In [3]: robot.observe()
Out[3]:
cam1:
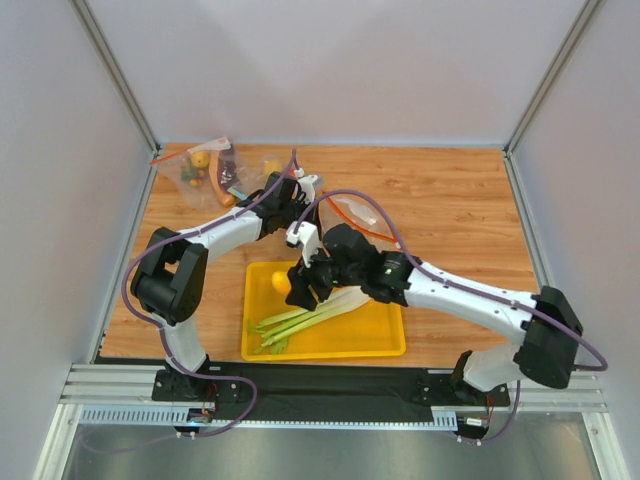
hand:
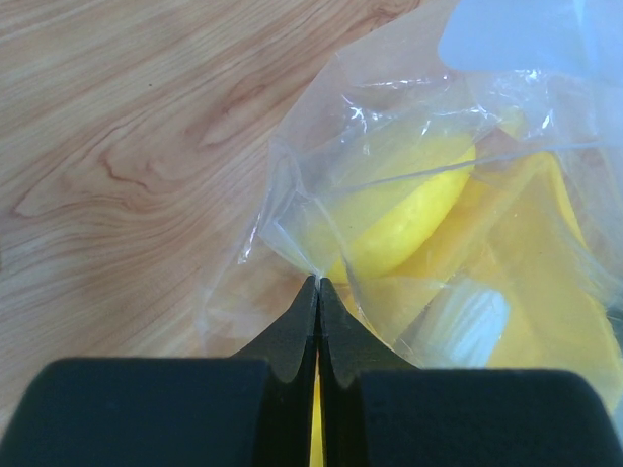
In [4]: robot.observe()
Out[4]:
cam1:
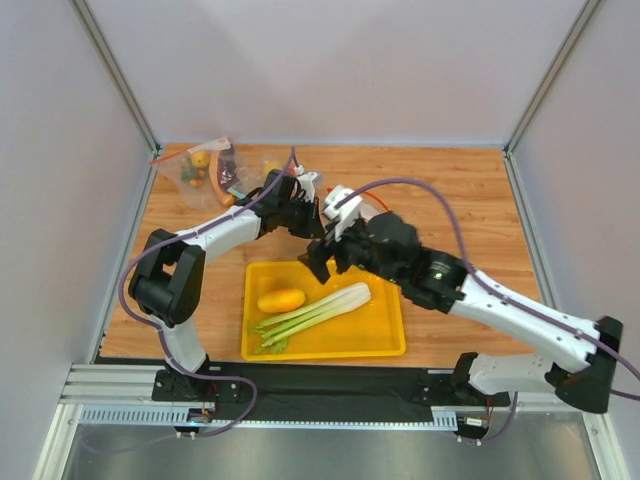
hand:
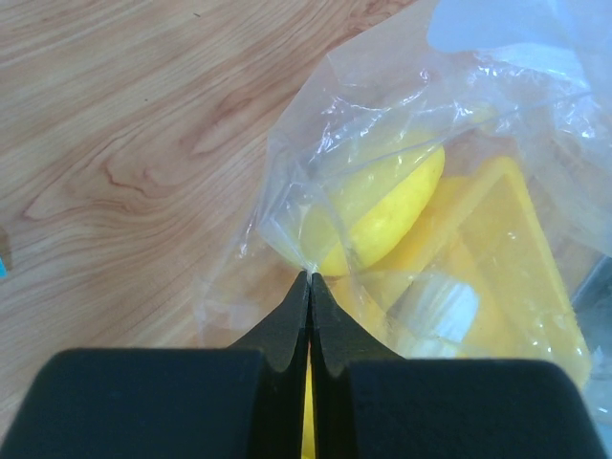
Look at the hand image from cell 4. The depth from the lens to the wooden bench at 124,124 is 0.187 m.
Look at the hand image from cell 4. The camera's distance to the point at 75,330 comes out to 0.187 m.
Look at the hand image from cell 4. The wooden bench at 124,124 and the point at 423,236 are 0.173 m apart.
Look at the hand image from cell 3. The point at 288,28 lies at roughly 0.211 m from the camera.
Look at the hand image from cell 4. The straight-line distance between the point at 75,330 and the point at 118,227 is 0.056 m.
